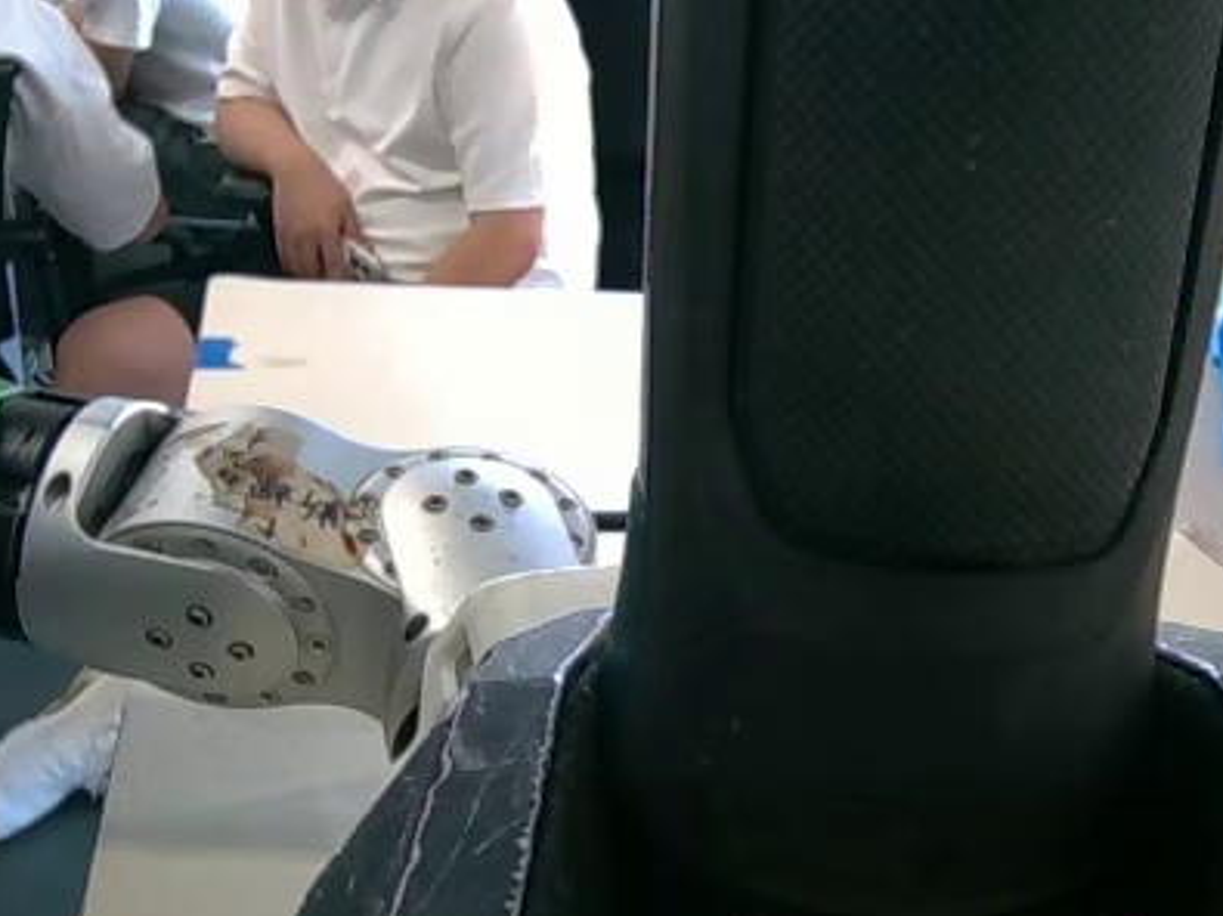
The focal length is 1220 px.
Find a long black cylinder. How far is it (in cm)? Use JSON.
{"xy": [967, 4], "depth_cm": 5.7}
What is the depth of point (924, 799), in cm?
7.1
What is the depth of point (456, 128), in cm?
121.9
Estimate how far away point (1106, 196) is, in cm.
6.1
